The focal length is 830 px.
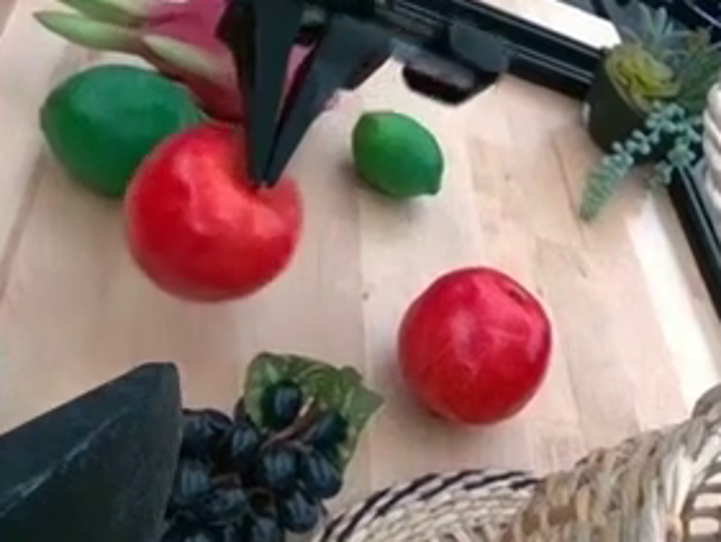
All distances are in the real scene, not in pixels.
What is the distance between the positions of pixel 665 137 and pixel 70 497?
659 millimetres

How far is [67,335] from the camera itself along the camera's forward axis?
0.395 meters

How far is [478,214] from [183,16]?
23.7 centimetres

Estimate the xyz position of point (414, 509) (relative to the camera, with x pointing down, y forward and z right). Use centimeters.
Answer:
(11.6, 40.5, 2.7)

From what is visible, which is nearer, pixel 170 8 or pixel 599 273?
pixel 170 8

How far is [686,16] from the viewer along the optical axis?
3090mm

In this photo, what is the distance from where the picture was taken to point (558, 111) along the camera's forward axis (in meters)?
0.721

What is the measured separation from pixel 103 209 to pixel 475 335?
0.209 m

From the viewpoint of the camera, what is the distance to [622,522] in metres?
0.224

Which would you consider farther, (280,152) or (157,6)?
(157,6)

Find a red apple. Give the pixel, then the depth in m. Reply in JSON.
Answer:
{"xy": [206, 214], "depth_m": 0.351}

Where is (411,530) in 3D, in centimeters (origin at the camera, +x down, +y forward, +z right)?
(12.3, 39.7, 2.5)

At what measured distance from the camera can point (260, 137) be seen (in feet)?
1.148

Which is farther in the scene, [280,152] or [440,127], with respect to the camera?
[440,127]

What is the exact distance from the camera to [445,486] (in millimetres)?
419

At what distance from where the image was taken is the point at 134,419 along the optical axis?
0.093 meters

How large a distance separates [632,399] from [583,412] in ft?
0.151

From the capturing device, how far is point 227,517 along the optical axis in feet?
1.099
